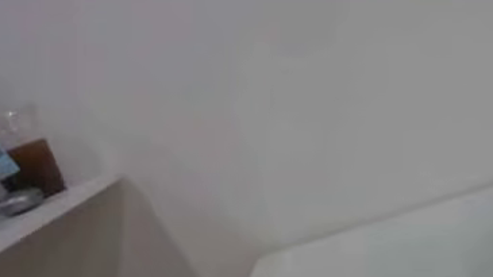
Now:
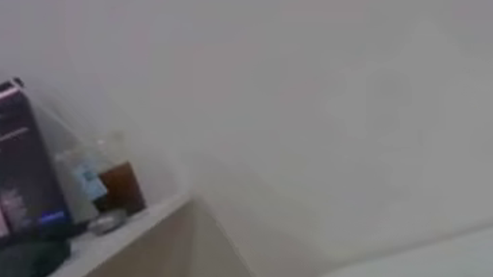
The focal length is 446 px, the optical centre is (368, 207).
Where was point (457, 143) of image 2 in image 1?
[396, 120]
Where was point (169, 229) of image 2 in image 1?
[93, 212]
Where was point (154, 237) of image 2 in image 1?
[76, 221]
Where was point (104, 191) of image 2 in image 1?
[15, 169]
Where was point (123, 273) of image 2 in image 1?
[41, 262]
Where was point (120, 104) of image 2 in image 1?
[33, 75]
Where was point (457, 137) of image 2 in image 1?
[396, 113]
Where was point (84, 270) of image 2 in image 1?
out of view
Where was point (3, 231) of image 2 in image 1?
out of view
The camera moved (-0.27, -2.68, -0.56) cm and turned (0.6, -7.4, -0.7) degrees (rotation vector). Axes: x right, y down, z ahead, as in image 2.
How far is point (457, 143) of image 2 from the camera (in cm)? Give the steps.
Match in image 1: (396, 120)
Lens distortion: small
Without the rotation = (396, 120) rotated by (-0.6, 7.4, 0.7) degrees = (456, 124)
Parallax in y = 124 - 143 = -19 px
Pixels from centre = 124 - 207 = -83 px
Depth = (focal length · move down - pixels from centre · move ahead) / parallax = (446 · (-2.68) - (-83) · (-0.56)) / (-19) = (-1195.28 - 46.48) / (-19) = -1241.76 / (-19) = 65.4 cm
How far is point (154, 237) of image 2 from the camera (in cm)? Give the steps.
Match in image 1: (76, 221)
Lens distortion: small
Without the rotation = (76, 221) rotated by (-0.6, 7.4, 0.7) degrees = (152, 222)
Parallax in y = 222 - 237 = -15 px
Pixels from centre = 222 - 207 = 15 px
Depth = (focal length · move down - pixels from centre · move ahead) / parallax = (446 · (-2.68) - 15 · (-0.56)) / (-15) = (-1195.28 - (-8.4)) / (-15) = -1186.88 / (-15) = 79.1 cm
